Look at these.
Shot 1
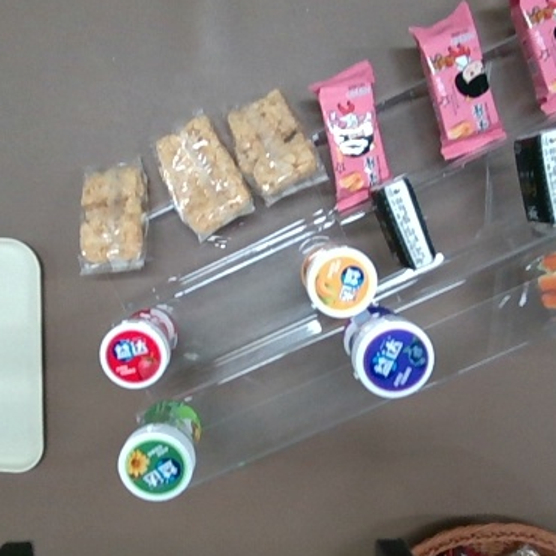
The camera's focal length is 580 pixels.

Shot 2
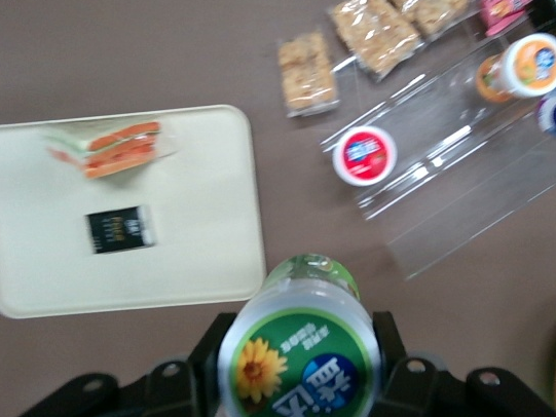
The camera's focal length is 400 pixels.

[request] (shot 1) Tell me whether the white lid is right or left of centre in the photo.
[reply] Left
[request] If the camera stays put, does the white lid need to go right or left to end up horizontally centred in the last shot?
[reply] Left
